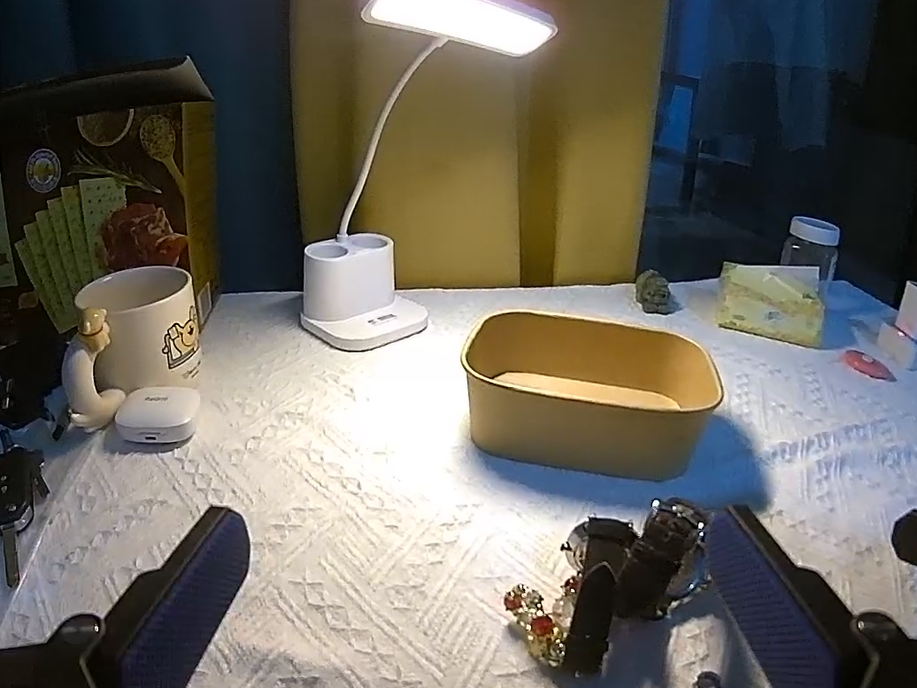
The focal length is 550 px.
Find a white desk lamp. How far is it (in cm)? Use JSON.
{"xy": [356, 310], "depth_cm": 49.3}
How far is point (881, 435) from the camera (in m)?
0.359
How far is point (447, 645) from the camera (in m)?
0.214
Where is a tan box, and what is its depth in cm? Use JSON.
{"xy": [562, 361], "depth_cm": 41.6}
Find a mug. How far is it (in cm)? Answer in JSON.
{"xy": [139, 329], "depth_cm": 32.5}
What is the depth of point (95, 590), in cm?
20.5
